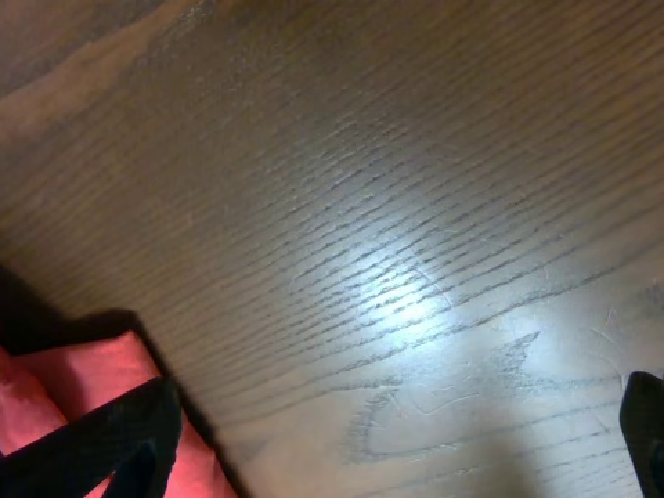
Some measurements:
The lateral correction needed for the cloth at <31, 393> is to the left.
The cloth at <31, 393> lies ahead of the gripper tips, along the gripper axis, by 80 millimetres.
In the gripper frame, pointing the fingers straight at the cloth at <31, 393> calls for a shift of 164 millimetres left and 71 millimetres down.
